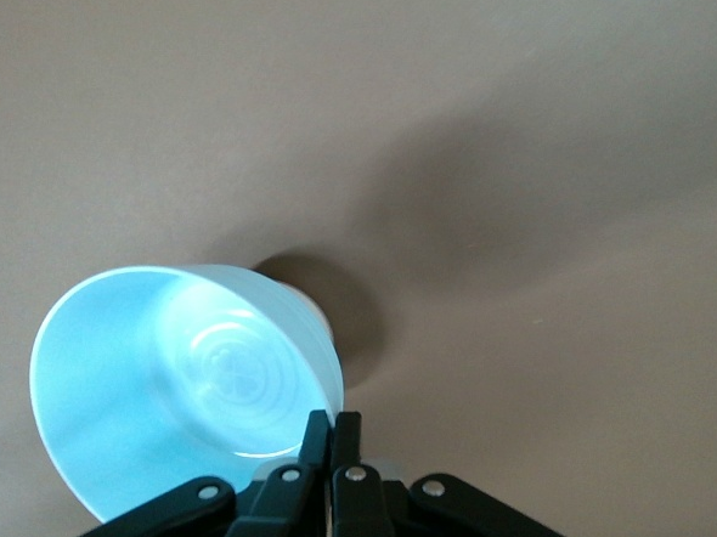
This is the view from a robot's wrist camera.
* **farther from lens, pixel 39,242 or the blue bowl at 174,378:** pixel 39,242
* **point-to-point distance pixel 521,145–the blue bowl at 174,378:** 22.7 centimeters
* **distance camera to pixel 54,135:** 33.1 centimeters
